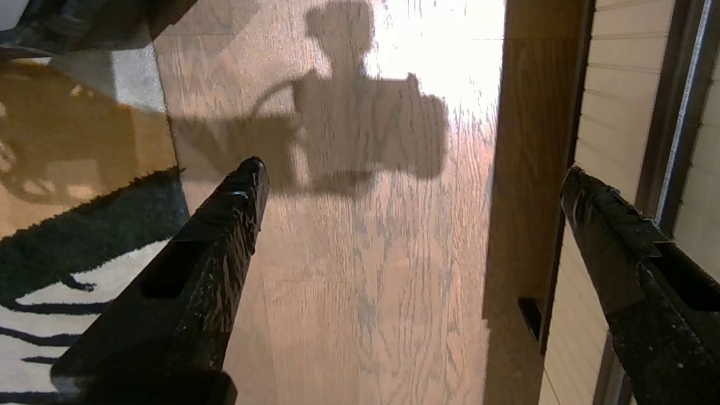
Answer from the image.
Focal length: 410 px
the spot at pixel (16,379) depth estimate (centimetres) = 65.8
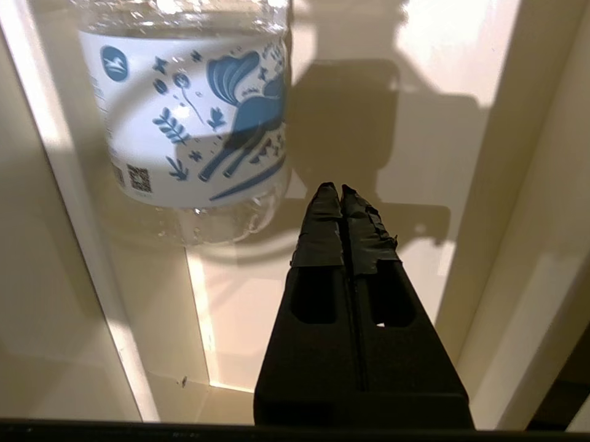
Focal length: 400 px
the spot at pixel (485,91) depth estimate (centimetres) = 24.7
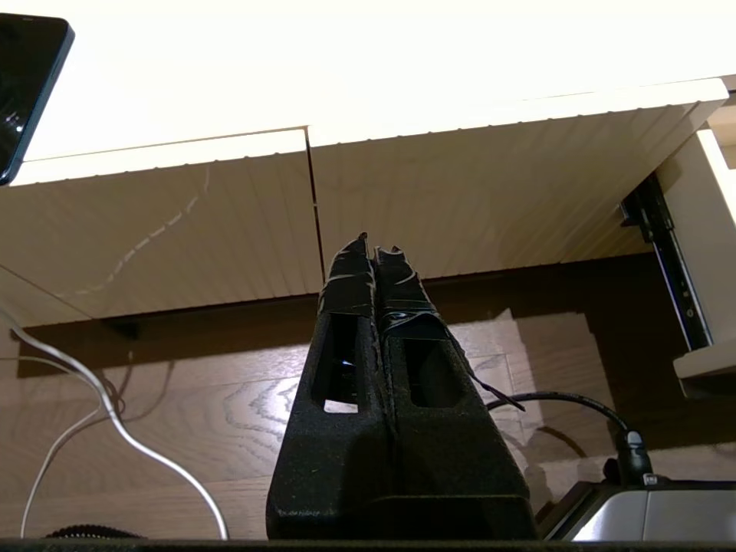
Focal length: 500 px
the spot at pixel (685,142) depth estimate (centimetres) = 46.5
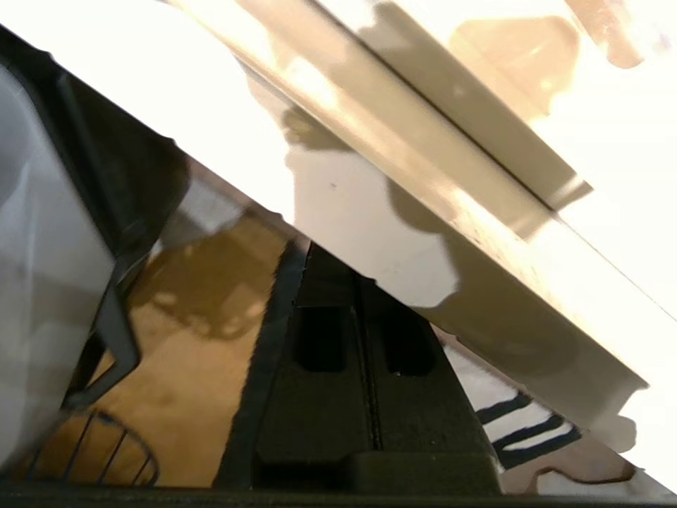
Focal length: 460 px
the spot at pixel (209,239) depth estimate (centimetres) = 59.3
